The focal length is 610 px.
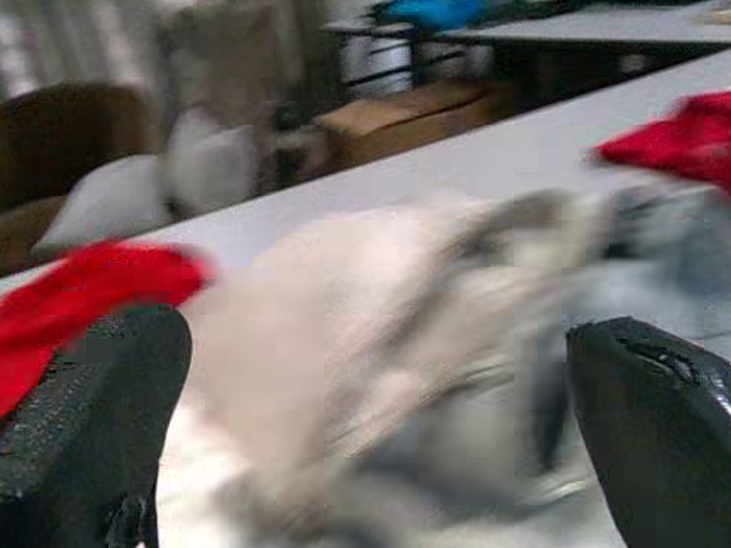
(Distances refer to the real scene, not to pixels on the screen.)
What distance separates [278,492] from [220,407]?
5.6 centimetres

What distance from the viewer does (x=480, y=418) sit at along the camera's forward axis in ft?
0.754

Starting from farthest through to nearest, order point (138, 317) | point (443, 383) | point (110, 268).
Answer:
point (110, 268) → point (443, 383) → point (138, 317)

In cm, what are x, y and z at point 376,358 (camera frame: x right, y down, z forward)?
(0.4, 3.5, 25.1)

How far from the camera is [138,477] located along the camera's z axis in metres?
0.077

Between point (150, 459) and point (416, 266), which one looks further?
point (416, 266)

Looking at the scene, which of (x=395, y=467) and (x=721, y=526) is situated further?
(x=395, y=467)

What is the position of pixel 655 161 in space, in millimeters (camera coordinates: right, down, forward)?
(269, -104, 581)

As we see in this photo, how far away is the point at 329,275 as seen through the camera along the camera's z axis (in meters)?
0.304

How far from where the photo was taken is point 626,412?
0.083 metres

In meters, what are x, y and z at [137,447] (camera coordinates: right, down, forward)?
(-0.030, 0.023, 0.077)

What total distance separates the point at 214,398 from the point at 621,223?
0.204 meters

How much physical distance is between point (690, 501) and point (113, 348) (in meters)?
0.071

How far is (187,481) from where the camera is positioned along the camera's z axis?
0.830ft

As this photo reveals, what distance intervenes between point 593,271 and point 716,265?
0.222 ft

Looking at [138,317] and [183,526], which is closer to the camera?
[138,317]

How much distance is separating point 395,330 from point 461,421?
47 millimetres

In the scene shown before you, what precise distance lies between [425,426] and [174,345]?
157 millimetres

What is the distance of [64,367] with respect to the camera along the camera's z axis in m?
0.071

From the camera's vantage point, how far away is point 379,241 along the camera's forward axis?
0.998 feet

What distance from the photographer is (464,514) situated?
0.225 meters

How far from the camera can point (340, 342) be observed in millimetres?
265

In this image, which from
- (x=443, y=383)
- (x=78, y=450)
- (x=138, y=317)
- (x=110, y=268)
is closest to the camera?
(x=78, y=450)
